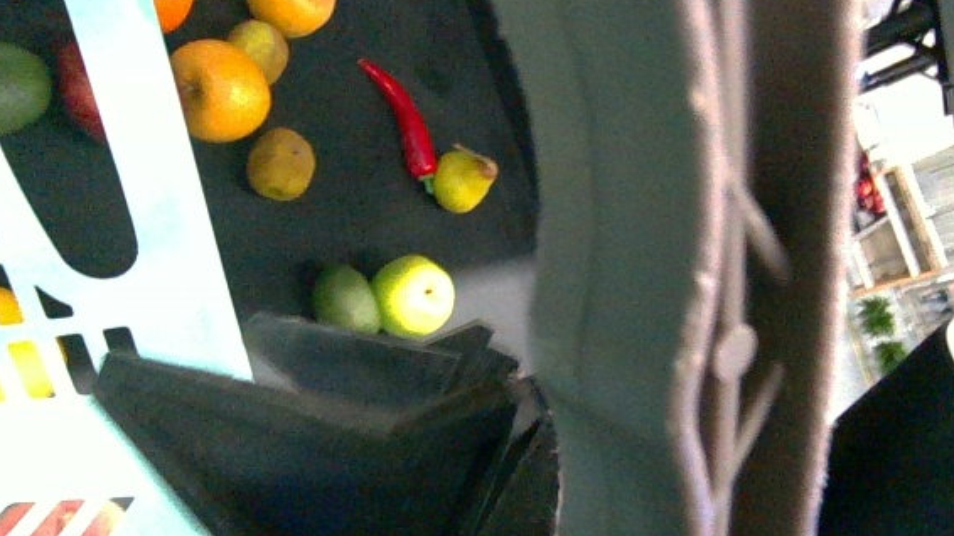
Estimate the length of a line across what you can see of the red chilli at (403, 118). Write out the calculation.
Physical span ~ 13.5 cm
Opposite edges: (380, 67), (430, 175)
Apparent span = sqrt((430 - 380)**2 + (175 - 67)**2) = 119 px
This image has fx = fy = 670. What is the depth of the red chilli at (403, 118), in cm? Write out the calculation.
Depth = focal length * physical span / apparent span = 670 * 13.5 / 119 = 76.0 cm
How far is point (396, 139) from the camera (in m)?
0.744
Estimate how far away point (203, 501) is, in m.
0.110
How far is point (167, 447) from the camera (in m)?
0.114
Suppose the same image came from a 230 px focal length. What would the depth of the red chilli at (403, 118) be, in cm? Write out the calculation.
Depth = focal length * physical span / apparent span = 230 * 13.5 / 119 = 26.1 cm
